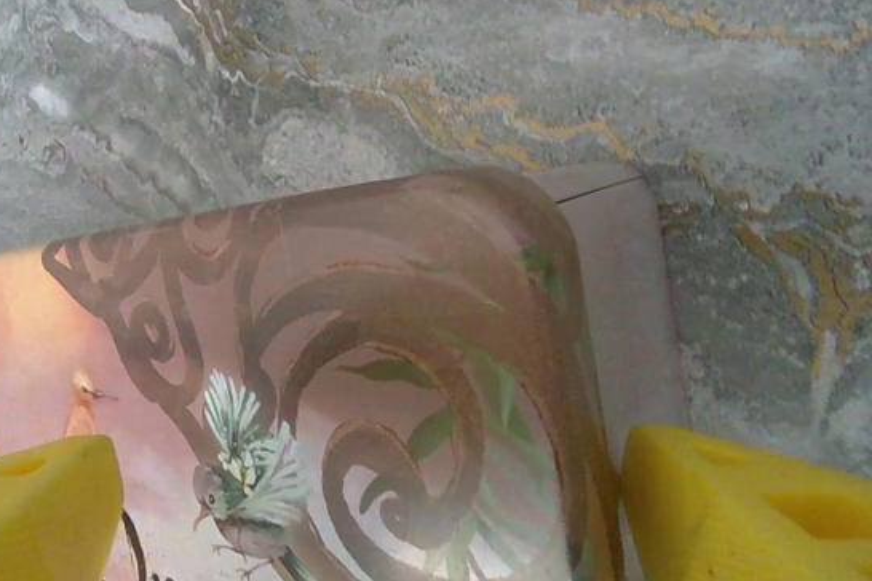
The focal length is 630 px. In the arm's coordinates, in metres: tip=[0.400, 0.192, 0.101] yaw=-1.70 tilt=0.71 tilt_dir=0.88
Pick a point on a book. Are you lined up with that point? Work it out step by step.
Book: pixel (337, 383)
Where the gripper would land if lowered vertically: (370, 461)
Error right in the image ≈ -0.005 m
Error up in the image ≈ 0.012 m
Image right, in the arm's axes = (cos(yaw), sin(yaw)) = (cos(-1.70), sin(-1.70)) = (-0.129, -0.992)
Image up, in the arm's axes = (-sin(yaw), cos(yaw)) = (0.992, -0.129)
Move = error right · image right + error up · image up = -0.005 · (-0.129, -0.992) + 0.012 · (0.992, -0.129) = (0.013, 0.003) m
Target = tip + move = (0.400, 0.192) + (0.013, 0.003) = (0.413, 0.195) m
Distance to move = √(0.013² + 0.003²) = 0.013 m
Lined up (within 0.02 m)? 0.013 < 0.02, so yes
